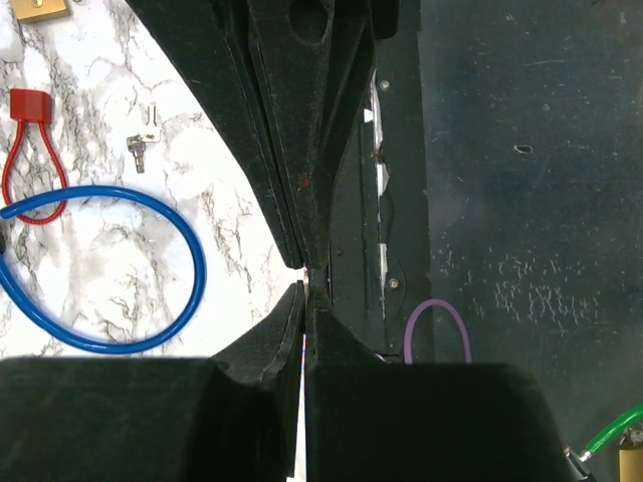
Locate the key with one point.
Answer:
(146, 137)

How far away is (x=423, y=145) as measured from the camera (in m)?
0.486

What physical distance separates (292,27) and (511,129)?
1.647 ft

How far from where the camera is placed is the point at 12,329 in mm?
415

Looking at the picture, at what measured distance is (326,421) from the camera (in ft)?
0.101

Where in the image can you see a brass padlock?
(40, 8)

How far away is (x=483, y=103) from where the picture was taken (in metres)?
0.499

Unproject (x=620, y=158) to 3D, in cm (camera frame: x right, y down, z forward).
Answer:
(40.2, -11.9, 52.8)

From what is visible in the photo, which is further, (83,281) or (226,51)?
(83,281)

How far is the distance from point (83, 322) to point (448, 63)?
0.528 m

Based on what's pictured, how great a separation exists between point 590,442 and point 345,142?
0.583 m

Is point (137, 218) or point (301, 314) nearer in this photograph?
point (301, 314)

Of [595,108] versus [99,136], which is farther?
[595,108]

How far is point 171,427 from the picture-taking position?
0.102 feet

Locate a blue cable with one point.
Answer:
[199, 271]

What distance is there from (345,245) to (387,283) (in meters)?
0.069

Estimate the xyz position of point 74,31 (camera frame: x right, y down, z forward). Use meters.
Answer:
(-0.275, -0.236, 0.428)

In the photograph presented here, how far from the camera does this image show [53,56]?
1.394 feet

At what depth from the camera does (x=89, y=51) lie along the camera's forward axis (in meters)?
0.430

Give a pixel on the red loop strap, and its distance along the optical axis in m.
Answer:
[28, 104], 0.403 m

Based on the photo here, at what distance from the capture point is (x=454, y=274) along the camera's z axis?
19.27 inches
